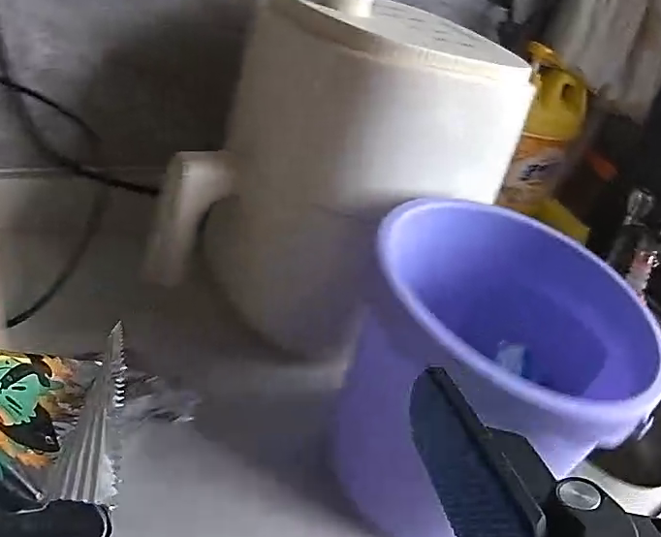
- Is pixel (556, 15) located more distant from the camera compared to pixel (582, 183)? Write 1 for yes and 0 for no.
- 0
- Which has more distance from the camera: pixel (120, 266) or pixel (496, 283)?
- pixel (120, 266)
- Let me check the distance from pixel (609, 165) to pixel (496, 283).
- ~522mm
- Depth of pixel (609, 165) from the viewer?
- ~822mm
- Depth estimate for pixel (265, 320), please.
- ~459mm
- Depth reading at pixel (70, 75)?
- ~452mm
